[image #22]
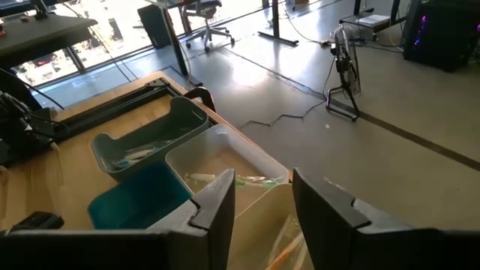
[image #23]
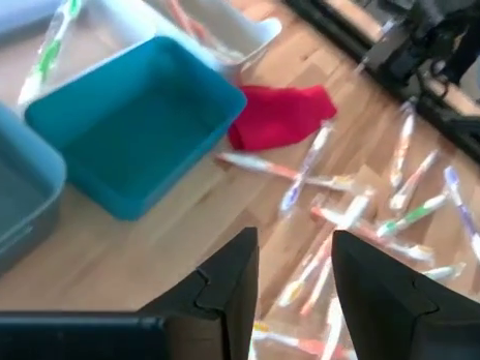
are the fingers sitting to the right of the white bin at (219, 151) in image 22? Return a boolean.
true
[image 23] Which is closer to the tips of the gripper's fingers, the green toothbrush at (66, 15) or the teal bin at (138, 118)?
the teal bin
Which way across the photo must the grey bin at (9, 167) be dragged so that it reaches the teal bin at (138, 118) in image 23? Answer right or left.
right
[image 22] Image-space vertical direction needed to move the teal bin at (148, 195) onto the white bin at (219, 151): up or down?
up
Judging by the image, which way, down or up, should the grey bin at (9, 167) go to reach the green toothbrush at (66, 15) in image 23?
up
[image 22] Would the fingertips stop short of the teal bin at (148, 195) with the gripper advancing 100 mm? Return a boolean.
true
